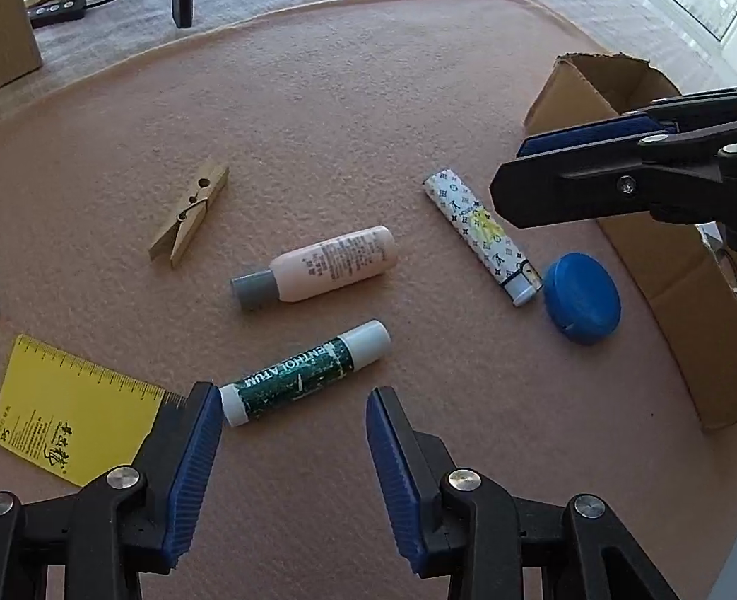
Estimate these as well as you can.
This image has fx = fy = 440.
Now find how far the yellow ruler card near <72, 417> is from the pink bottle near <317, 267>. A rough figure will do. Around 5 inches
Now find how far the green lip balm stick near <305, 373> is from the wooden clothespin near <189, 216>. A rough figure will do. Around 3 inches
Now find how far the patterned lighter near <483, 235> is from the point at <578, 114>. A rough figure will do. Around 5 inches
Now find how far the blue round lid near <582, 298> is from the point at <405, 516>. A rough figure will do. Around 7 inches
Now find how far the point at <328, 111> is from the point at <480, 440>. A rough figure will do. Around 8 inches
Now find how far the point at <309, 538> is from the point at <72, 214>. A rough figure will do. Around 7 inches
